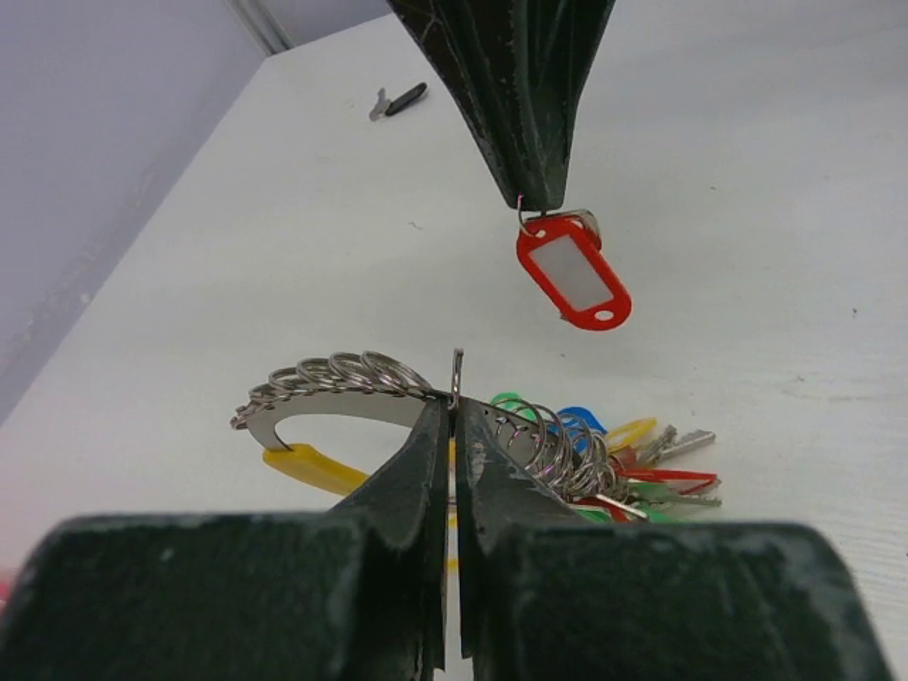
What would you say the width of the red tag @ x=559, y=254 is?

Looks like 2.1 centimetres.

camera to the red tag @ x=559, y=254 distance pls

Roughly 16.0 centimetres from the viewpoint.

